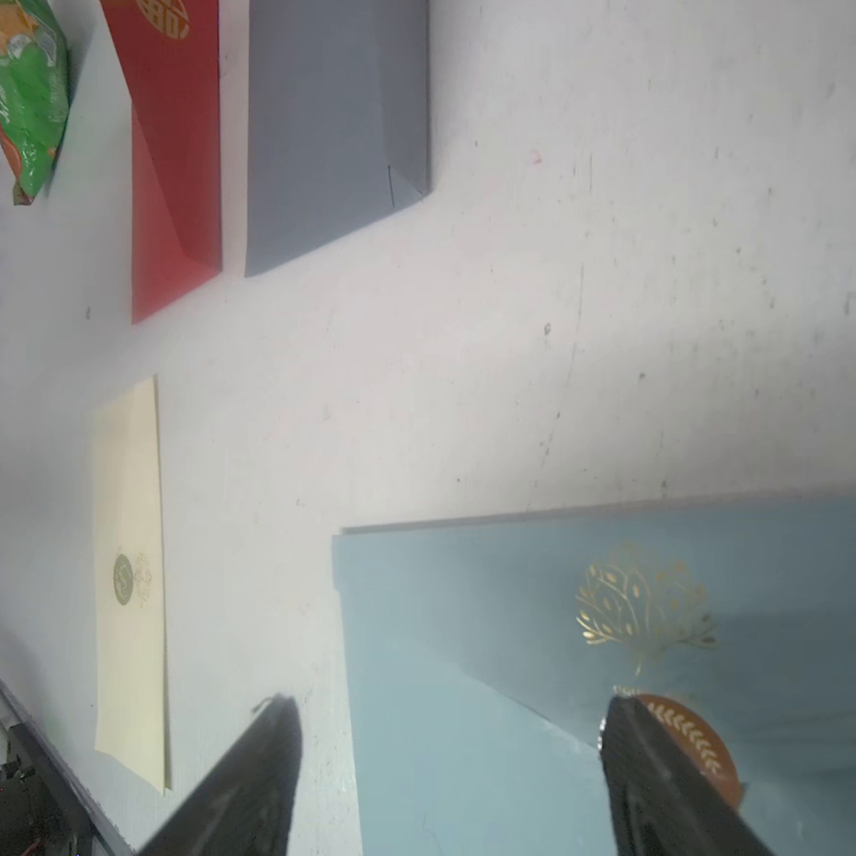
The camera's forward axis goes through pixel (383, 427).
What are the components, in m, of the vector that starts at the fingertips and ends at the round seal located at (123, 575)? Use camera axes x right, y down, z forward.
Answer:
(-0.192, 0.026, 0.207)
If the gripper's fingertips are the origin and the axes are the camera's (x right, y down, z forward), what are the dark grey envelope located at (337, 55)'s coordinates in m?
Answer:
(-0.035, -0.193, 0.091)
